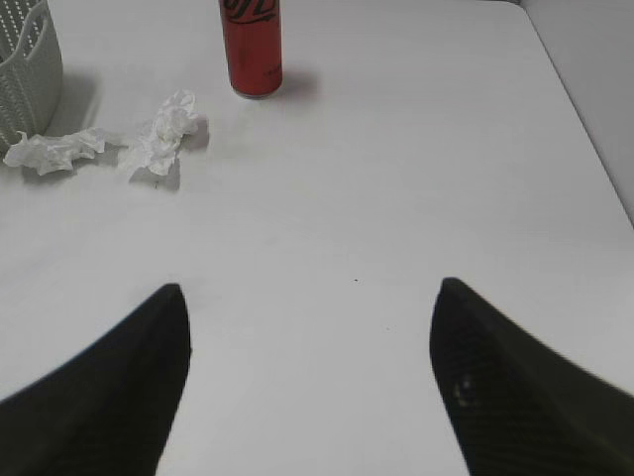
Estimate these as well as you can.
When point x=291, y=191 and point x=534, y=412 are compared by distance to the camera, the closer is point x=534, y=412.
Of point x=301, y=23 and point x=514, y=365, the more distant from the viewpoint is point x=301, y=23.
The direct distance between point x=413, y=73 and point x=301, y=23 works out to 16.3 cm.
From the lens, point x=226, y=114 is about 49.6 cm away.
